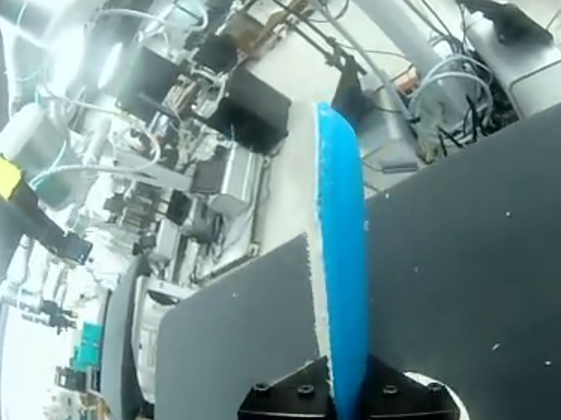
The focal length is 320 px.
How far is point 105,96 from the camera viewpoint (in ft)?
13.404

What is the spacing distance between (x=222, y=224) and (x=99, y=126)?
1.097 metres

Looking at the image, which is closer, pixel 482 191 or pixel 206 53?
pixel 482 191

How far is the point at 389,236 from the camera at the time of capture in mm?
221

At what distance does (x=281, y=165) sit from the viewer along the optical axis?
79.29 inches

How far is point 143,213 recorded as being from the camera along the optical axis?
3.304m

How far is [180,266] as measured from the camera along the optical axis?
281.3cm

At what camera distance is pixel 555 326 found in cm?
10.4

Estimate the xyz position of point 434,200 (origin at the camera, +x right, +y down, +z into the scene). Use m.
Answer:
(0.105, -0.008, 0.200)

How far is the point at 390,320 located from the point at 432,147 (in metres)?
0.884

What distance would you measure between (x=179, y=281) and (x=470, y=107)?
2.587 metres

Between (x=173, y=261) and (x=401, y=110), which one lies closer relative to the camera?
(x=401, y=110)

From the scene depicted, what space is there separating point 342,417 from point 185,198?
238.6cm

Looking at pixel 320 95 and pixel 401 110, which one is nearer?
pixel 401 110

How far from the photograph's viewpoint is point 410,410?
62 millimetres

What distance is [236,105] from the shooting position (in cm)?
196.0

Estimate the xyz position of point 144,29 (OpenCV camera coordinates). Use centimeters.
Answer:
(-214.3, -268.3, 385.7)
